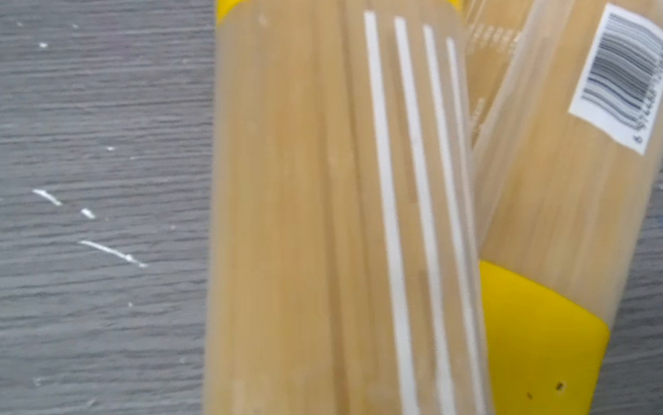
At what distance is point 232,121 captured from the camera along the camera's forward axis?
0.093 m

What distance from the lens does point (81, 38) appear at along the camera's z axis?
0.555 feet

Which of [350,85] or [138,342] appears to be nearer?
[350,85]

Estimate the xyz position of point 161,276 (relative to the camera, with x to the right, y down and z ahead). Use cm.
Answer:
(-5.0, 2.0, 14.2)

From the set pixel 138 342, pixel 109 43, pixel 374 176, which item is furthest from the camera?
pixel 109 43

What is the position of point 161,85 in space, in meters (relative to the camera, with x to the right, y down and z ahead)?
(-0.055, -0.036, 0.163)

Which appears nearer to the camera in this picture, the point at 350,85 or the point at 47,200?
the point at 350,85

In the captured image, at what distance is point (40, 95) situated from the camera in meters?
0.162

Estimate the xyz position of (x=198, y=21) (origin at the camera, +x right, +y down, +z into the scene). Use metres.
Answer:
(-0.044, -0.057, 0.171)

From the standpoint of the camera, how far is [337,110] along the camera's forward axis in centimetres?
8.5

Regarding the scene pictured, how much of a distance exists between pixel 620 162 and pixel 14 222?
0.175 meters

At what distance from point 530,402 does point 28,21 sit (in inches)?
7.48

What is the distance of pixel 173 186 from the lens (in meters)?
0.151

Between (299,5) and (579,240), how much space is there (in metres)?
0.086

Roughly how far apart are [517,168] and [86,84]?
137 mm

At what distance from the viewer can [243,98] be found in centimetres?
9.3

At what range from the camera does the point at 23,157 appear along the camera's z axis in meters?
0.155

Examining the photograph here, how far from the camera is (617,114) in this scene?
129 mm

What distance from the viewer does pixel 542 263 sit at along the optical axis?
0.115 metres

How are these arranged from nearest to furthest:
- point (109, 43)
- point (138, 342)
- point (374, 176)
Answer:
point (374, 176), point (138, 342), point (109, 43)

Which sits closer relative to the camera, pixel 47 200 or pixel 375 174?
pixel 375 174

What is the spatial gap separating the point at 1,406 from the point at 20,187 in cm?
6.0

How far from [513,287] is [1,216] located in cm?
14.9
